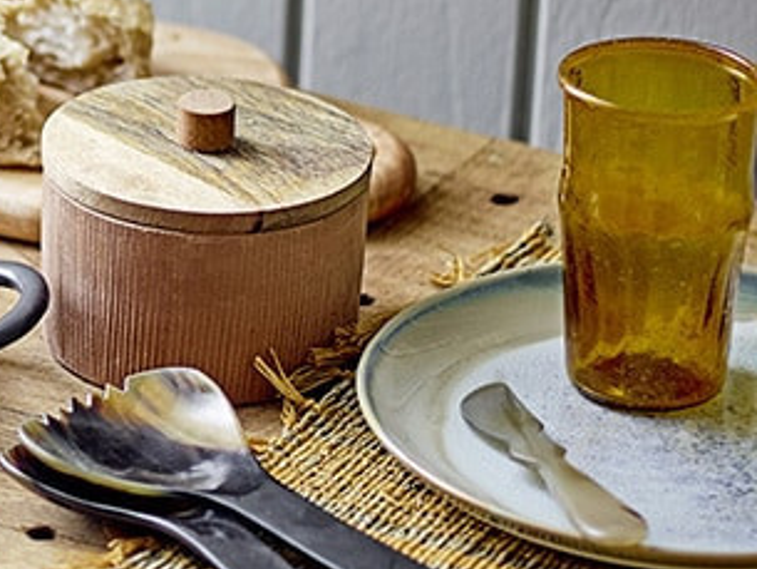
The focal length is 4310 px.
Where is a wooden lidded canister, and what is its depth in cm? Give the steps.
Position in the image: (199, 227)
Edge pixels: (40, 259), (366, 195)
Size in the image = √((366 − 40)² + (259 − 195)²) = 332 px
Actual size ≈ 11.8 cm
Depth = focal length × actual size / size in the image = 4310 × 11.8 / 332 = 153.2 cm
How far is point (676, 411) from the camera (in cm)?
151.1
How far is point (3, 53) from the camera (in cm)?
166.5
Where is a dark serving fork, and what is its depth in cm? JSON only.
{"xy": [229, 478], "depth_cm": 146.3}
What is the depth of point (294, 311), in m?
1.535
